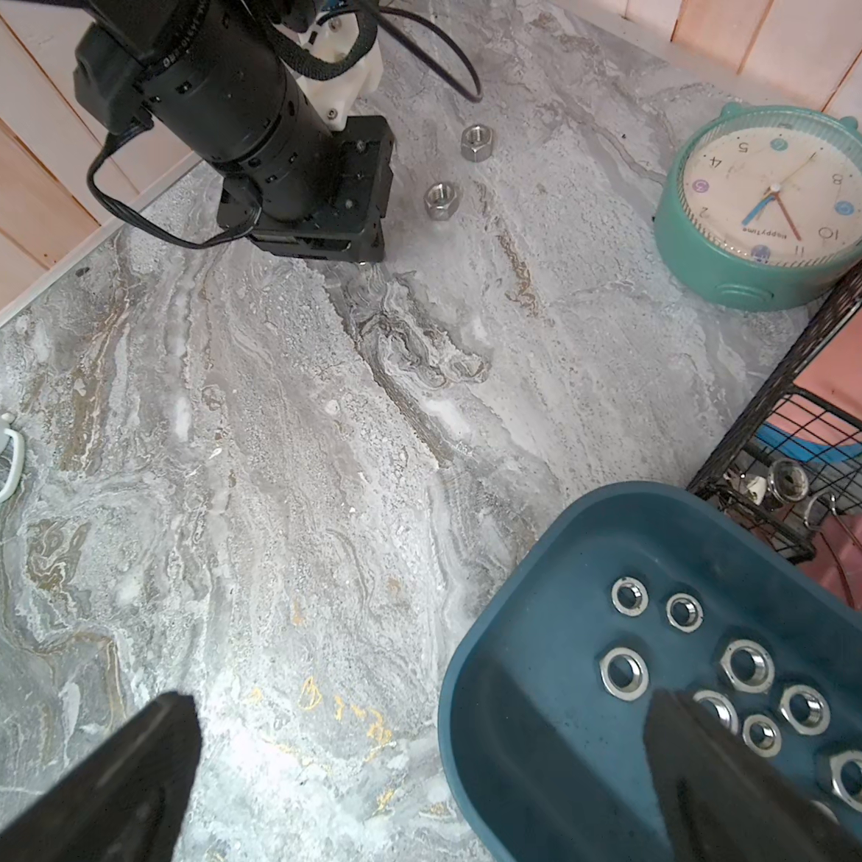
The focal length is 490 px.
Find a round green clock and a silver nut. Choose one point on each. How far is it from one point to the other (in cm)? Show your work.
Round green clock: pixel (780, 197), depth ≈ 31.0 cm
Silver nut: pixel (476, 142), depth ≈ 40.1 cm
Offset across the image ≈ 20.0 cm
Depth offset = 40.1 - 31.0 = 9.1 cm
Distance = √(offset across the image² + depth offset²) = √(20.0² + 9.1²) = 22.0 cm
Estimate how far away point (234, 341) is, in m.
0.373
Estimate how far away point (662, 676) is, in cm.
26.1
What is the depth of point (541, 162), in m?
0.388
